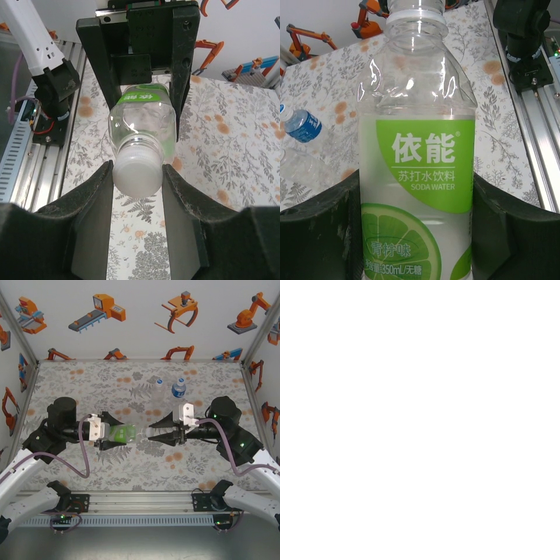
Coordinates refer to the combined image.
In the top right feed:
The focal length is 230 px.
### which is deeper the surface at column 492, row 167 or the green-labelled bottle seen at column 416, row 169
The surface at column 492, row 167 is the farther one.

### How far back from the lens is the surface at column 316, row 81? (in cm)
That's 72.2 cm.

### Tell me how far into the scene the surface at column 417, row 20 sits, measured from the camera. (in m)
About 0.108 m from the camera.

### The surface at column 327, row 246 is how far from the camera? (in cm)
Approximately 7.2 cm.

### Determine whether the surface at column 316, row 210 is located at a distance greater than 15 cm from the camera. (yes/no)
no

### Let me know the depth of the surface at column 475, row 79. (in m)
It's about 0.523 m away.

